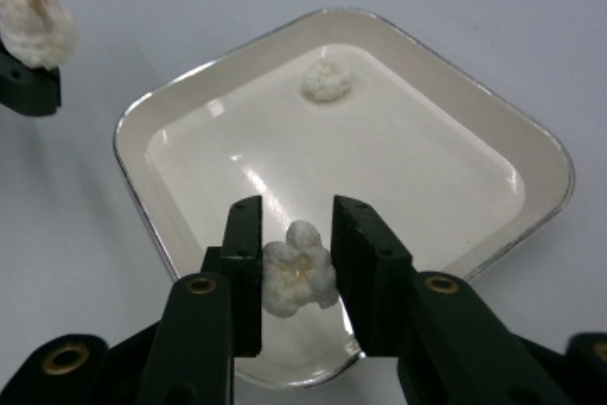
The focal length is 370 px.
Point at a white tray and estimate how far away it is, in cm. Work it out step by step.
Pixel: (418, 147)
Endpoints: (115, 141), (558, 144)
Apparent size = sqrt((558 - 115)**2 + (144 - 141)**2) = 443 px
True size ~ 18.3 cm
Distance from the camera = focal length * true size / apparent size = 370 * 18.3 / 443 = 15.3 cm
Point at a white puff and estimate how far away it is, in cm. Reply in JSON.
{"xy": [36, 24], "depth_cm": 10.8}
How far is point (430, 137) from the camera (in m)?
0.167
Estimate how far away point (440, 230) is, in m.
0.143
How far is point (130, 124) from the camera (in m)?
0.176
